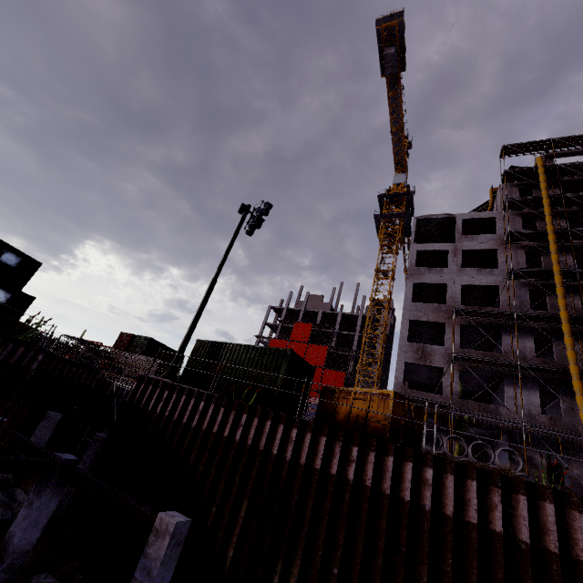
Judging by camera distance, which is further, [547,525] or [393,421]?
[393,421]

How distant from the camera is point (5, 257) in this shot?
61.8 feet

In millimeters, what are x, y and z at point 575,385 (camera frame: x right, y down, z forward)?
(17309, 5751, 17781)

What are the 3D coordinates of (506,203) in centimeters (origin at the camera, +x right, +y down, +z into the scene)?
(2049, -840, 2784)

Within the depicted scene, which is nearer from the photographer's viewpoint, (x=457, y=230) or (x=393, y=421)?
(x=393, y=421)

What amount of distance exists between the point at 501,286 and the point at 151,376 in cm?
2748

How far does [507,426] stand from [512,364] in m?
4.24

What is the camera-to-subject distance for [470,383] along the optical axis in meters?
26.3

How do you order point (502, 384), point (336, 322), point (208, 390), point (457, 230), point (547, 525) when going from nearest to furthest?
1. point (547, 525)
2. point (208, 390)
3. point (502, 384)
4. point (457, 230)
5. point (336, 322)

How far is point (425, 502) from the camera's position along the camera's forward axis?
7.49 metres

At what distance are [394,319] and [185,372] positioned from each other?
203ft

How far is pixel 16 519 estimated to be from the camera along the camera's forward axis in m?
8.73

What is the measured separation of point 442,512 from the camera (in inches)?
290

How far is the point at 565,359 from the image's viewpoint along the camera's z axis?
20859mm

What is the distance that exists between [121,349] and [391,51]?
163 feet

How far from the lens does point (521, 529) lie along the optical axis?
6.67 metres

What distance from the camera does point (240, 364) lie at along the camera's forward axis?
13.2 metres

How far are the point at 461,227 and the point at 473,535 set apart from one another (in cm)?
2880

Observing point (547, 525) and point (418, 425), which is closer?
point (547, 525)

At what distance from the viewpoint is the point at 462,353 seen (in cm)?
2183

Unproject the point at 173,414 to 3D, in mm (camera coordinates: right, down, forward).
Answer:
(-4746, 4929, 11727)

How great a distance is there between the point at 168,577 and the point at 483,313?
25236 millimetres

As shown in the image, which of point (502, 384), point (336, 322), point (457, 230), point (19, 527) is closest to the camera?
point (19, 527)
